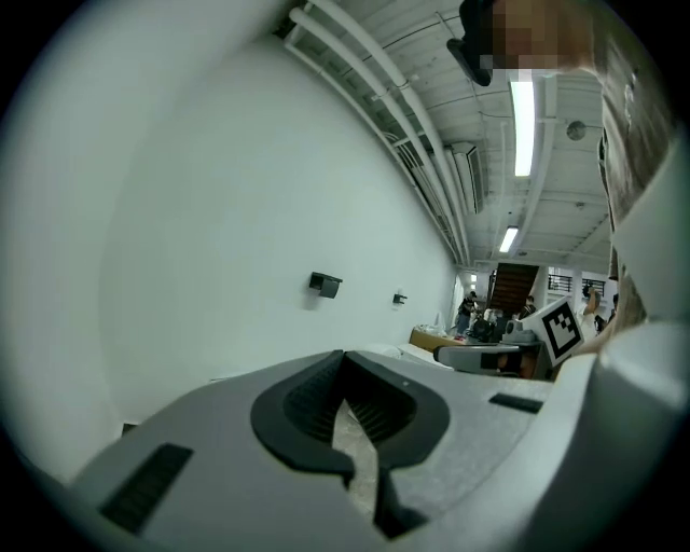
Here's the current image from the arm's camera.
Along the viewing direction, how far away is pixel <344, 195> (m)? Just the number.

1.11

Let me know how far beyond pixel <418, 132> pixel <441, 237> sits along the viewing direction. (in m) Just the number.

1.79

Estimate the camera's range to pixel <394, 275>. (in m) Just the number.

1.70

